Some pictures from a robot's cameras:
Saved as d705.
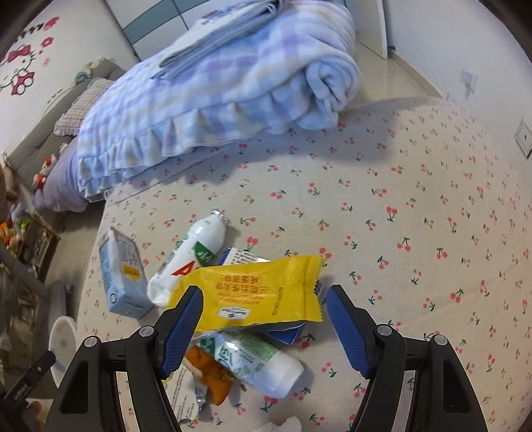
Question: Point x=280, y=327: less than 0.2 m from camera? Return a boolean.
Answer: True

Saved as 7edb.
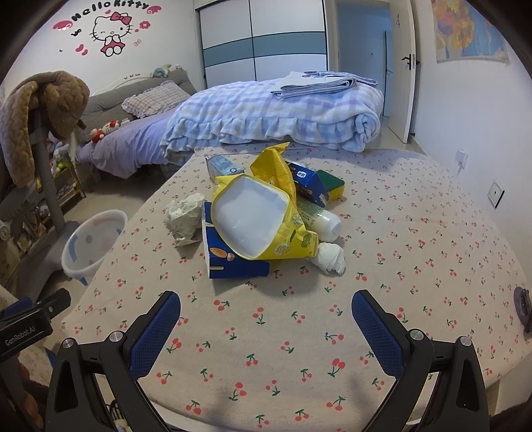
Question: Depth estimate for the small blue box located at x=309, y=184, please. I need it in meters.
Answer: 0.239 m

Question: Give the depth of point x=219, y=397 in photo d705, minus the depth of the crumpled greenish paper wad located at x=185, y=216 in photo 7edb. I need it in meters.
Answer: -0.125 m

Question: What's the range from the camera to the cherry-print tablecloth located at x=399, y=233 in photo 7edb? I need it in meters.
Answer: 0.261 m

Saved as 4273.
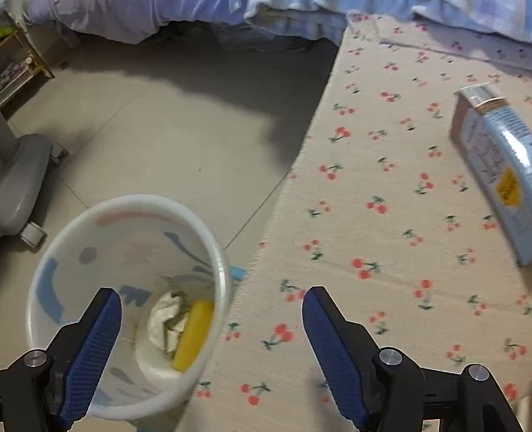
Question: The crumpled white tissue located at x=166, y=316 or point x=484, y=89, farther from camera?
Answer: The crumpled white tissue located at x=166, y=316

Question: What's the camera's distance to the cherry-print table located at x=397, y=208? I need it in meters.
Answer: 0.210 m

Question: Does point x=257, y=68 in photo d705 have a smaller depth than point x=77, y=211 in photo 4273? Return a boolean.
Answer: True

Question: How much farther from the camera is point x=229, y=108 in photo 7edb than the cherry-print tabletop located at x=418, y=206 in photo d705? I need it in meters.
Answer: 0.313 m

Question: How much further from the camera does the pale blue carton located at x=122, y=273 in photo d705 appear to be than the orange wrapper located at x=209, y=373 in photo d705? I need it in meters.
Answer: 0.053 m

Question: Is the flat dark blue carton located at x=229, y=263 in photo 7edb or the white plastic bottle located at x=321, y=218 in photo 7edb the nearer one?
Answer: The flat dark blue carton

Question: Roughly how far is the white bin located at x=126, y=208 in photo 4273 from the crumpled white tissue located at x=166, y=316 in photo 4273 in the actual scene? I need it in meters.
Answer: 0.143 m

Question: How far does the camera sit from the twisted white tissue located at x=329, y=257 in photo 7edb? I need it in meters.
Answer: 0.216 m

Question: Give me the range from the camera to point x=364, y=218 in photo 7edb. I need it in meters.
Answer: 0.290 m

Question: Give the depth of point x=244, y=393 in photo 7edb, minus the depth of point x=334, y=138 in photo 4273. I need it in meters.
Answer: -0.118 m

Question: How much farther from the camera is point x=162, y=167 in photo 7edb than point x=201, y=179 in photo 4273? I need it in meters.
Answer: 0.342 m

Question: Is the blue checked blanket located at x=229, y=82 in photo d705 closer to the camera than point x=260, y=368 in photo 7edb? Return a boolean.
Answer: False

